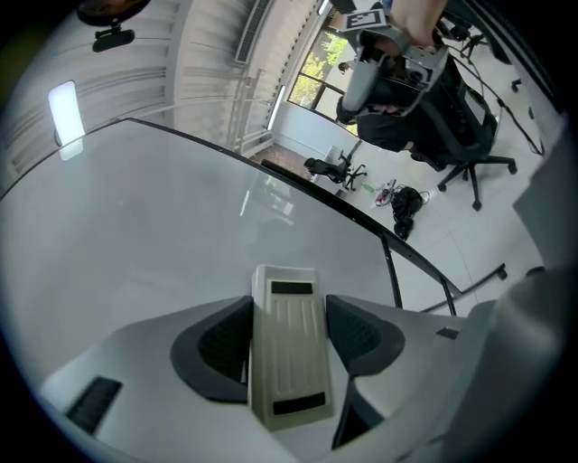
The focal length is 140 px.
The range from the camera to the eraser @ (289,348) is 3 inches.
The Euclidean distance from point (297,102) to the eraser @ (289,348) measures 218 inches.
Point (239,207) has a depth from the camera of 6 inches.
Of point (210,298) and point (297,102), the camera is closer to point (210,298).
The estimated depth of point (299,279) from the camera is 4 inches.
